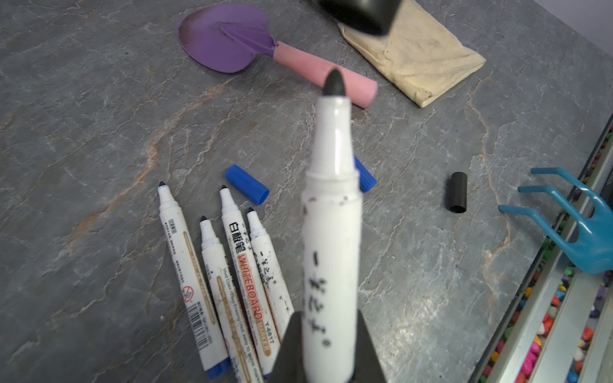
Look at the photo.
**Question:** Distance from camera: which is greater, the spot at (142, 306) or the spot at (482, 196)?
**Answer:** spot at (482, 196)

**Question:** I need to know: is the spot at (290, 291) nearer the camera than the spot at (210, 99) is?
**Answer:** yes

**Question:** Range to the spot at (91, 116)? Measure in m. Number only.
**Answer:** 0.214

**Question:** How much distance separates the camera from the spot at (438, 220)? Measure in m. Number only.
**Answer:** 0.216

**Question:** How far apart are the spot at (482, 196) and the spot at (142, 306) in real space, point to point? Measure in m. Number only.
**Answer:** 0.284

**Question:** Depth of the spot at (438, 252) from the viewer? Measure in m. Number only.
**Answer:** 0.206

